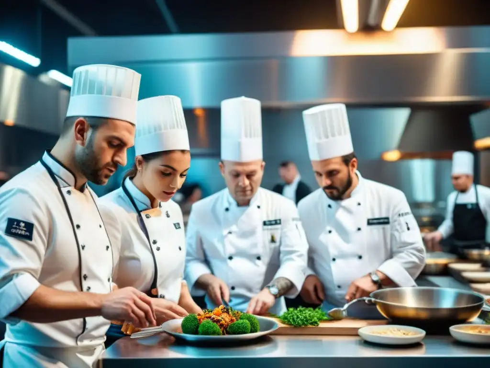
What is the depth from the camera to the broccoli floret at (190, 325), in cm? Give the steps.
Edge pixels: (190, 314), (190, 334)
True span across the line of sight ≈ 6.8 cm
Span in pixels = 334 - 314 = 20 px
Focal length ≈ 550 px
Depth = focal length × true span / span in pixels = 550 × 6.8 / 20 = 187.0 cm
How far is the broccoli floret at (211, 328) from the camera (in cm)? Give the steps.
Edge pixels: (197, 331), (222, 332)
True span across the line of sight ≈ 8.0 cm
Span in pixels = √((222 - 197)² + (332 - 331)²) = 25 px
Depth = focal length × true span / span in pixels = 550 × 8.0 / 25 = 176.0 cm
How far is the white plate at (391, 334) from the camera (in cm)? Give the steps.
Edge pixels: (358, 334), (425, 334)
True span across the line of sight ≈ 21.7 cm
Span in pixels = 425 - 358 = 67 px
Depth = focal length × true span / span in pixels = 550 × 21.7 / 67 = 178.1 cm
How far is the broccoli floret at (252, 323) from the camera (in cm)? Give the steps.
Edge pixels: (242, 313), (257, 332)
True span across the line of sight ≈ 8.1 cm
Span in pixels = √((257 - 242)² + (332 - 313)²) = 24 px
Depth = focal length × true span / span in pixels = 550 × 8.1 / 24 = 185.6 cm
